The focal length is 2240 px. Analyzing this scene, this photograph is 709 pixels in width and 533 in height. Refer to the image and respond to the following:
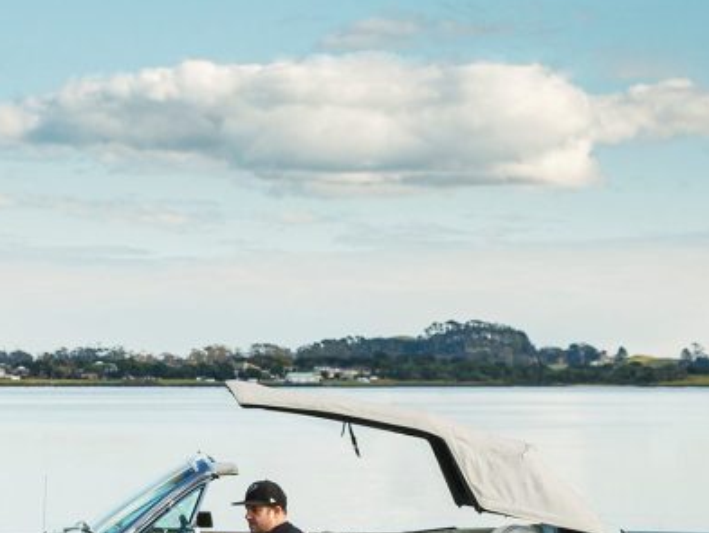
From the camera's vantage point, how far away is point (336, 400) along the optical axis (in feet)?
38.7

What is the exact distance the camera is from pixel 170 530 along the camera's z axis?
11.4 m

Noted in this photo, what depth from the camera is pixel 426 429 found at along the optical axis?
1164 centimetres

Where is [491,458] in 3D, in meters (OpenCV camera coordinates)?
(0.72, 1.01, 11.77)

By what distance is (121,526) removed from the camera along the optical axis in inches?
450

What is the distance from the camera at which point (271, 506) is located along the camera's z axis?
11546mm

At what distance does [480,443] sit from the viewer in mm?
11830

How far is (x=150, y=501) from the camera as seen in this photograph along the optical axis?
11458mm

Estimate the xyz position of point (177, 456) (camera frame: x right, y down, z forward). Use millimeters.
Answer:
(-5576, 5978, 70484)

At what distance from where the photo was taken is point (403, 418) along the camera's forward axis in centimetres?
1170

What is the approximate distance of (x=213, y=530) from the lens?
11.7 m
